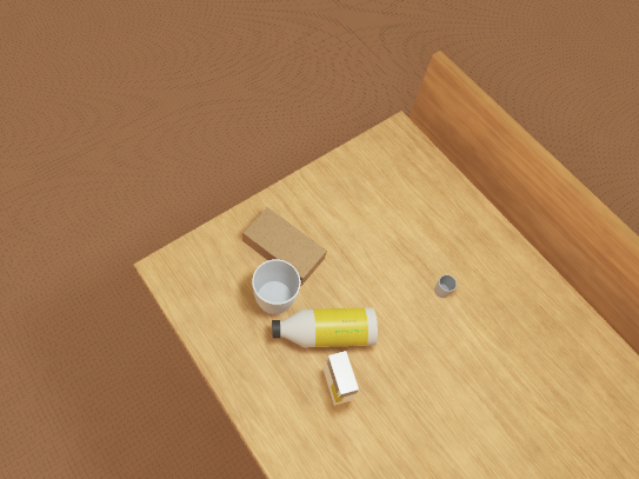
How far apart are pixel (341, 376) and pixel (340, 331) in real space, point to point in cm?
8.0
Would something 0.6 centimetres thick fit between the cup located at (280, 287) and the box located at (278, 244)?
yes
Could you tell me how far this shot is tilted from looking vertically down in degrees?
27
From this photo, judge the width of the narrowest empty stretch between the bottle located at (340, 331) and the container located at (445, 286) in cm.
12.8
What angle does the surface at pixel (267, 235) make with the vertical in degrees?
90
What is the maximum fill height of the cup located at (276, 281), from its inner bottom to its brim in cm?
7.1
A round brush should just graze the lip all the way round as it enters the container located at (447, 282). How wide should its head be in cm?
2.8
